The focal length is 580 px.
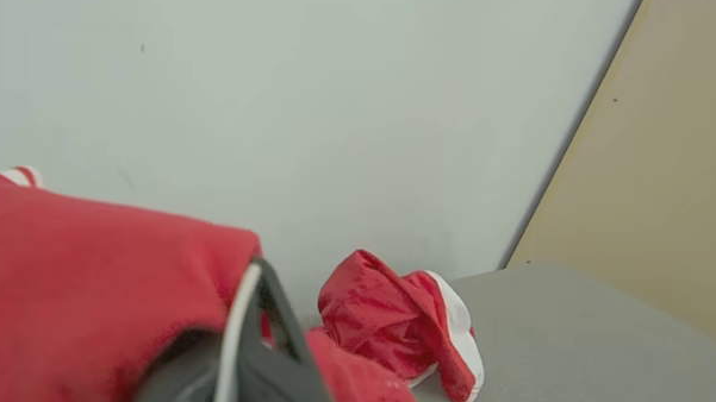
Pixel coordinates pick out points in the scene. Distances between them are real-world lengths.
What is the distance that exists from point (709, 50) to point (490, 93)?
0.656 meters

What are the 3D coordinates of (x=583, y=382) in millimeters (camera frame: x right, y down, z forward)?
(271, 225, 784)

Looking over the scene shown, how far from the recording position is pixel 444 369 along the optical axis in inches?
25.41

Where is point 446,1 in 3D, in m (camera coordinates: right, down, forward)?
(0.150, -0.354, 1.113)

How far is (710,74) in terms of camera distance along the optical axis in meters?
1.675

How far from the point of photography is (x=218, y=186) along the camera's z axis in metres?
0.852

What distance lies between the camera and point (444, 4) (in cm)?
111.6

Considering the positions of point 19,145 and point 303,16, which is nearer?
point 19,145

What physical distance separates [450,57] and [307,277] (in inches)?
20.02

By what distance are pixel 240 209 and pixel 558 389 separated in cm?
49.3

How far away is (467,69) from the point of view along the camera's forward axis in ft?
4.186

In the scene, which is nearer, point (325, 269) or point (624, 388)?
point (624, 388)

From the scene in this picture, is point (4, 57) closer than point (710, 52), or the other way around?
point (4, 57)

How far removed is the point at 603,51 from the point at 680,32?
0.182 meters

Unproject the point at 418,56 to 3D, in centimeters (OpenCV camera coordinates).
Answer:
(10.4, -26.1, 111.8)

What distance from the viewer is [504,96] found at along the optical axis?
1467mm

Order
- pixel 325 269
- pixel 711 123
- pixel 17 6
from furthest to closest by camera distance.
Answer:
pixel 711 123 > pixel 325 269 > pixel 17 6

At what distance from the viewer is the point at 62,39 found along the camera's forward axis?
575 millimetres

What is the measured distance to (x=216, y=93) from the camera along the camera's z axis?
77.6 centimetres

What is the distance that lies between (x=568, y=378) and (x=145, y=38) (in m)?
0.663

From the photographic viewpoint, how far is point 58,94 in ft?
1.953

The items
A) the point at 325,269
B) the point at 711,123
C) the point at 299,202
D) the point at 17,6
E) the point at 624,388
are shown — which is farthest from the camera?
the point at 711,123

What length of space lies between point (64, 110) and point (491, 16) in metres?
0.910
